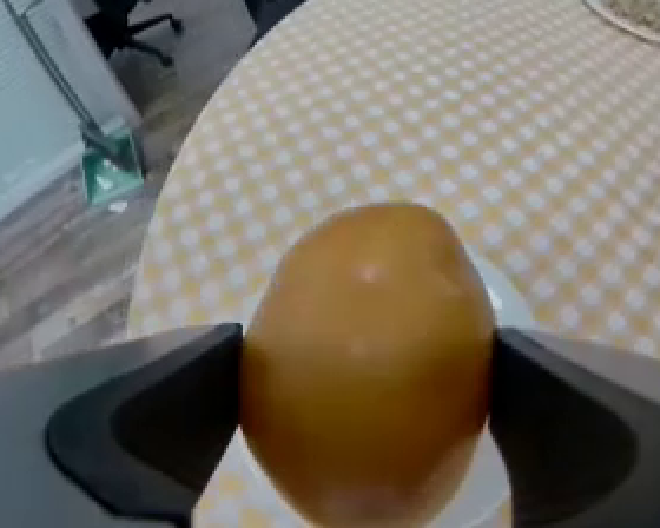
(1) For this image, determine the depth of the spot at pixel x=123, y=234. [metres] Just the number.
Solution: 1.123
(2) Of the two, the spot at pixel x=236, y=274 and the spot at pixel x=119, y=64, which is closest to the camera?
Solution: spot at pixel x=236, y=274
(3) In three-dimensional space, how far apart are the spot at pixel x=123, y=234 and the spot at pixel x=236, y=274 (metres)? Just the number.
Solution: 1.109
(4) Looking at this photo, what's the depth of the spot at pixel x=276, y=345 (metres)? Just the number.
Solution: 0.084
(5) Answer this for the image: the spot at pixel x=505, y=182 closer to the camera than the spot at pixel x=225, y=373?
Solution: No
